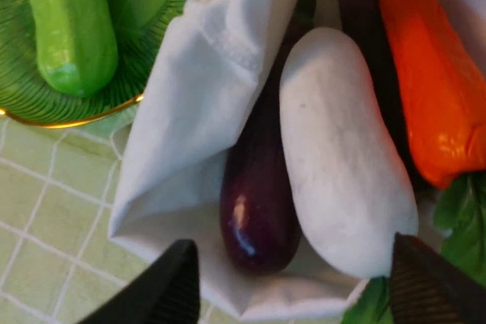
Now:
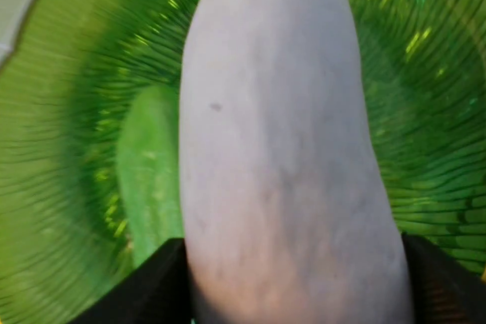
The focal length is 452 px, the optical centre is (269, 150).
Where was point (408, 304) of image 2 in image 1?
on the gripper
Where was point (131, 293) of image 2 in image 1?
on the gripper
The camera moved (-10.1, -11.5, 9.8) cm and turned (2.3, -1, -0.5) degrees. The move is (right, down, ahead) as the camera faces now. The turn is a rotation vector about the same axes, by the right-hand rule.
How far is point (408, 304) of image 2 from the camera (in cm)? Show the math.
Match in image 1: it moves with the camera, so can't triangulate
Depth by eye ≈ 9.9 cm
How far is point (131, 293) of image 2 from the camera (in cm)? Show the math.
Match in image 1: it moves with the camera, so can't triangulate
Depth by eye ≈ 8.2 cm
